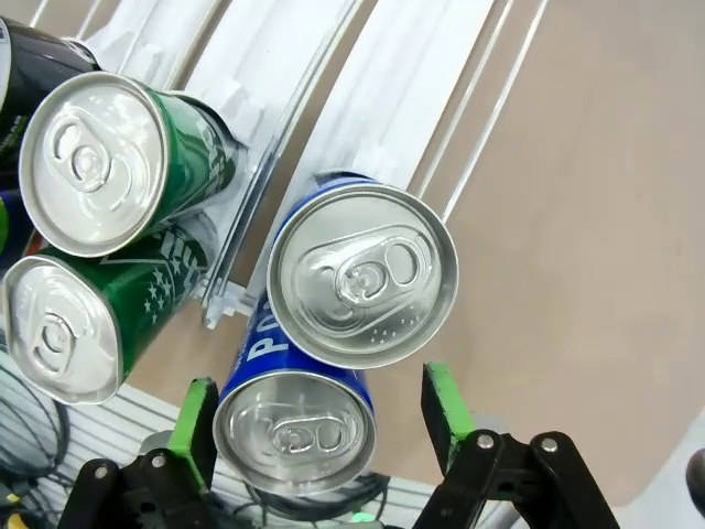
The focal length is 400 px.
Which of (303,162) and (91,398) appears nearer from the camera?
(91,398)

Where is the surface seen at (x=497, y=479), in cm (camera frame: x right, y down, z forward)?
(3.6, 5.2, 8.6)

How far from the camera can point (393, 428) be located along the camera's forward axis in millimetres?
286

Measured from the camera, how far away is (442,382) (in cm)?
12.5

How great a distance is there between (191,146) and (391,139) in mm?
141

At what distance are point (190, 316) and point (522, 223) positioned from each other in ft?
0.766

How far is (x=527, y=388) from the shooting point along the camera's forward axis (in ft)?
0.959

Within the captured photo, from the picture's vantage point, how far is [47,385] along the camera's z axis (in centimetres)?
10.2

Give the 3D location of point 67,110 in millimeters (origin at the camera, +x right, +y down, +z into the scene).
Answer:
(-77, -44, 81)

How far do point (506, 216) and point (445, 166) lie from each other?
0.179 feet

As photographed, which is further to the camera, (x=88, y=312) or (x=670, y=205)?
(x=670, y=205)

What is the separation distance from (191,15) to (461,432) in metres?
0.251

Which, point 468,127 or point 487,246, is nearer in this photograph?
point 468,127

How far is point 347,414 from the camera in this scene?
11.4 centimetres

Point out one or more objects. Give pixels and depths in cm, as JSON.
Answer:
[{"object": "blue aluminium can", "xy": [293, 435], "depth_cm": 11.3}]

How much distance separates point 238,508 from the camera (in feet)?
1.546

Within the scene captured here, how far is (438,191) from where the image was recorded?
9.52 inches

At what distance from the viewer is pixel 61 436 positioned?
0.411 metres
